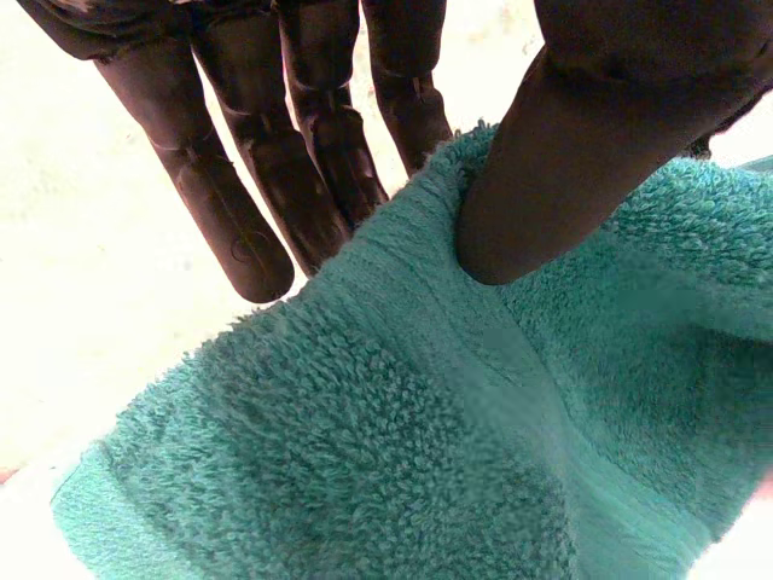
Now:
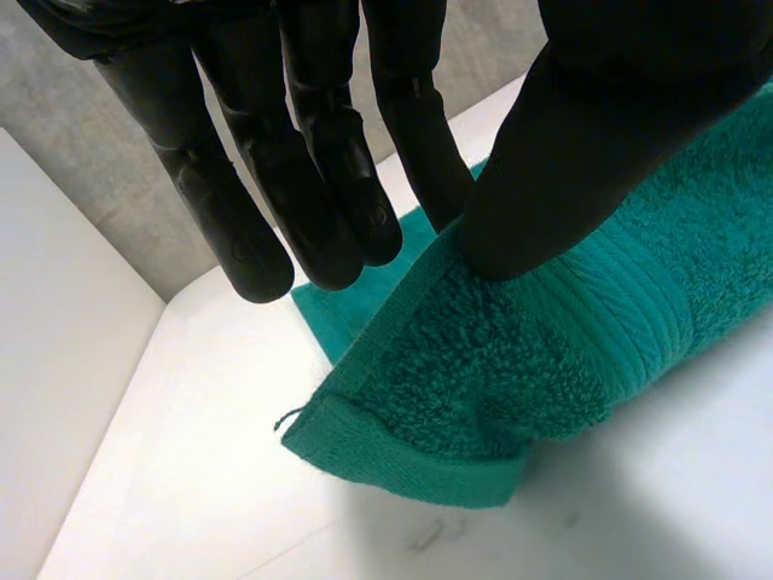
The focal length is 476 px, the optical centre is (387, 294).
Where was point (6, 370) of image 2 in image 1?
out of view
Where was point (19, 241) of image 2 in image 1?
out of view
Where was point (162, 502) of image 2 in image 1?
out of view
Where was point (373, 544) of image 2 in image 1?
out of view
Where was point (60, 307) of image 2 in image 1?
out of view
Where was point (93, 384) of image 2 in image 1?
out of view
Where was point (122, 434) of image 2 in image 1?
out of view
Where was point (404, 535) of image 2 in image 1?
out of view
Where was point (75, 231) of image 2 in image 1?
out of view
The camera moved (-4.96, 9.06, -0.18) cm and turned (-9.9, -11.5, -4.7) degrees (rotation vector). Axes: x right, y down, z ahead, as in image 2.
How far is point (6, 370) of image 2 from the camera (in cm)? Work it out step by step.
Same point in image 1: out of view, so can't triangulate
Depth ~ 38.0 cm
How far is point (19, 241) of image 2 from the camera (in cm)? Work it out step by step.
Same point in image 1: out of view, so can't triangulate
Depth ~ 47.8 cm
